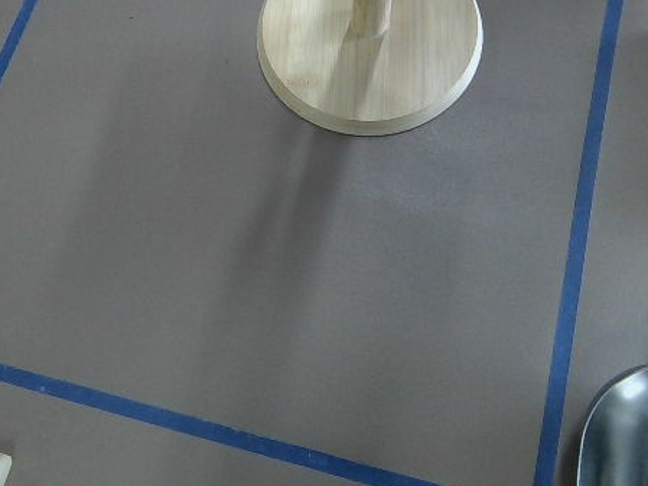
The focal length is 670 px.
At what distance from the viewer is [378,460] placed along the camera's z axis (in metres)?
0.378

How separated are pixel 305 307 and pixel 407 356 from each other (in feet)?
0.218

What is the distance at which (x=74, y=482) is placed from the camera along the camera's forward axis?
375 mm

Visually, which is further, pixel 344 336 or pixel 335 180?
pixel 335 180

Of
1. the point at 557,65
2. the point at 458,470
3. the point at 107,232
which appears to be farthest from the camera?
the point at 557,65

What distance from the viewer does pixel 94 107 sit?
1.453 ft

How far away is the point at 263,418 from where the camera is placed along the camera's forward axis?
384mm

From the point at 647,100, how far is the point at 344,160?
200mm

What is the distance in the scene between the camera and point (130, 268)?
16.16 inches

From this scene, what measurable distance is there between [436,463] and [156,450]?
0.158 m

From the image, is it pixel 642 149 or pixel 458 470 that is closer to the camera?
pixel 458 470

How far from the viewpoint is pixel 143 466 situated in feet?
1.238

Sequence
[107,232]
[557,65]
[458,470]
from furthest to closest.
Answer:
[557,65]
[107,232]
[458,470]

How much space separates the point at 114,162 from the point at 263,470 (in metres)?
0.215

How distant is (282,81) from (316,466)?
0.786 ft

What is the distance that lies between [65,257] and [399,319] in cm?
21.0

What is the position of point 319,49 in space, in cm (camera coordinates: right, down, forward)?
(-0.3, -12.9, 44.0)

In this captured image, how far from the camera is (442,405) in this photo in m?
0.386

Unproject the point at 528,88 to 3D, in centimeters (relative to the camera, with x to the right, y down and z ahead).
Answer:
(13.4, -10.2, 44.2)

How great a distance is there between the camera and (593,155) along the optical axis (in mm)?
428

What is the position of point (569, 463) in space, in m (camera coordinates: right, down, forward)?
(0.134, 0.121, 0.376)

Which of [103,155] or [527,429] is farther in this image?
[103,155]

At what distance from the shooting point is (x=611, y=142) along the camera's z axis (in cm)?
43.1
